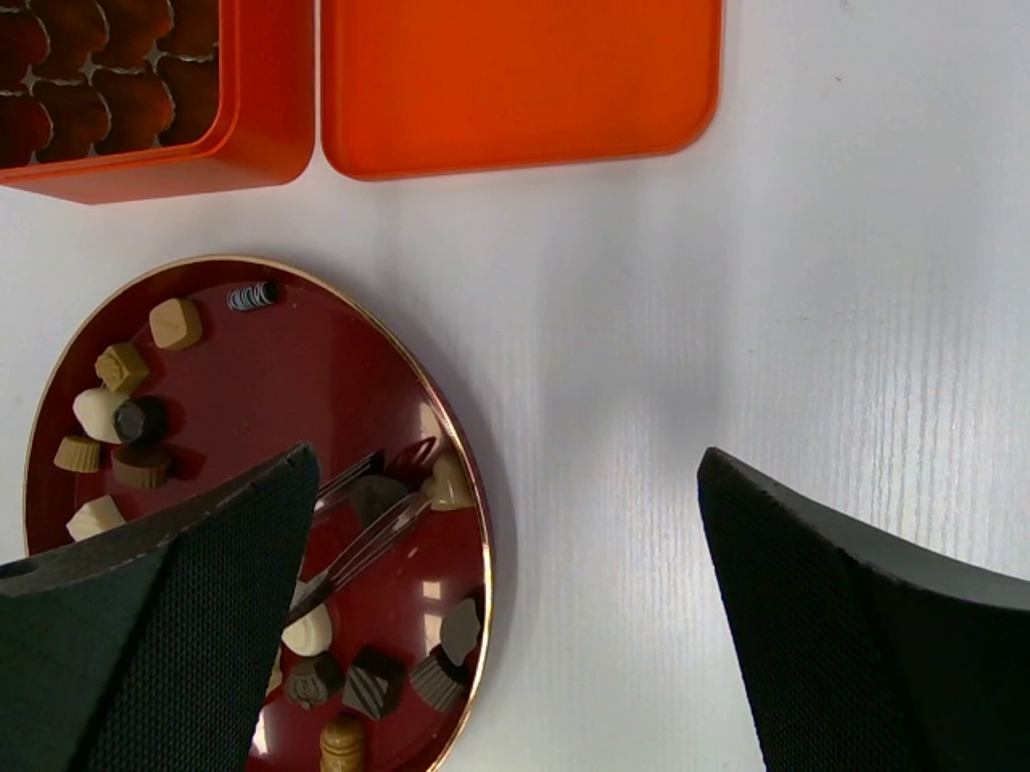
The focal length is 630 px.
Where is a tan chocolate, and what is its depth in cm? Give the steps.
Pixel: (177, 328)
Edge pixels: (151, 332), (199, 316)
Size in pixels = sqrt((199 - 151)^2 + (332 - 316)^2) = 51 px
Actual size: about 2.9 cm
Depth = focal length * actual size / size in pixels = 630 * 2.9 / 51 = 35.8 cm
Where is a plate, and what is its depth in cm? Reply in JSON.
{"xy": [284, 373], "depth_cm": 32.9}
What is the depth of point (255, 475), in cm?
12.1
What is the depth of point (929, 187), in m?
0.230
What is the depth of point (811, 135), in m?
0.242
